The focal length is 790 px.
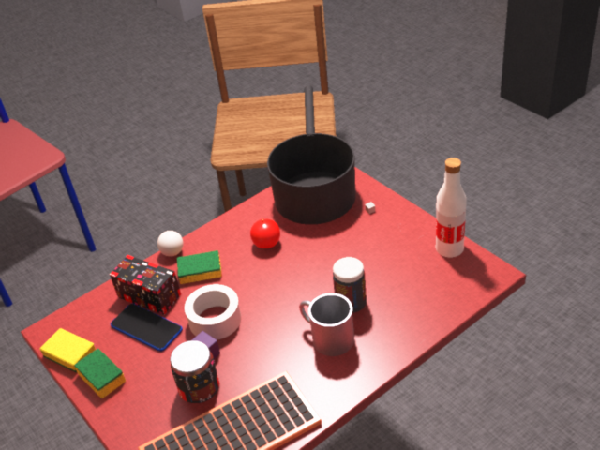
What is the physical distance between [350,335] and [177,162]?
2181 mm

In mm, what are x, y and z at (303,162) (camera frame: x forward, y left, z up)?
(1925, -8, 152)

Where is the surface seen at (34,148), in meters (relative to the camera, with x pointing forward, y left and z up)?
(2.903, 0.974, 0.280)

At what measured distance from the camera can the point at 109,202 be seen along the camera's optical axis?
336.9cm

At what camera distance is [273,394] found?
145.0 cm

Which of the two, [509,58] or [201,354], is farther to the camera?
[509,58]

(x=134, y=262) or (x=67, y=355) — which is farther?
(x=134, y=262)

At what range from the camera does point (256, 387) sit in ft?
4.80

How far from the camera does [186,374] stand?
141.0cm

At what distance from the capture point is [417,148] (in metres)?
3.44

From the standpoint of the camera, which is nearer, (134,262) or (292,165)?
(134,262)

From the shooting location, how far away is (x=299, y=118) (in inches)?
113.38

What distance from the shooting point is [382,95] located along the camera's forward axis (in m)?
3.78

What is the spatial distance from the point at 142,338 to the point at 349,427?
103.2 centimetres

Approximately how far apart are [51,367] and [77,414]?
3.509 ft

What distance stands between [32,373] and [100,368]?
1.33m

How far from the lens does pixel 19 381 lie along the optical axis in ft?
8.81
